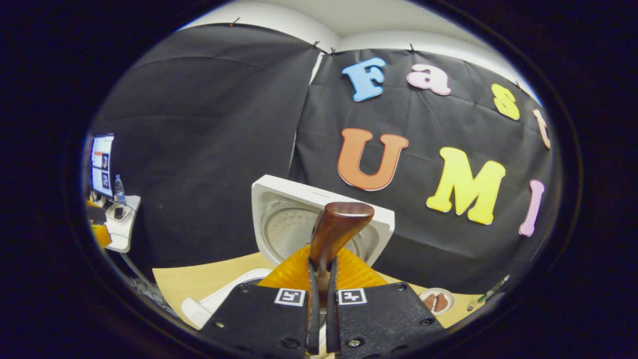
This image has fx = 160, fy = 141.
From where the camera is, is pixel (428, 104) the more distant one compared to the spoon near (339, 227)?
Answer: yep
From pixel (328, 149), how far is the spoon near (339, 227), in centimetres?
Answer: roughly 71.1 centimetres
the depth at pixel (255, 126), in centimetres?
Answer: Approximately 75.4 centimetres.
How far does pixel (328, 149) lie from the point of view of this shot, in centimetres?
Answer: 76.3 centimetres from the camera.
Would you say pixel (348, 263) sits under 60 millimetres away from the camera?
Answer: nope
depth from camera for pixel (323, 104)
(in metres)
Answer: Roughly 0.745 metres.
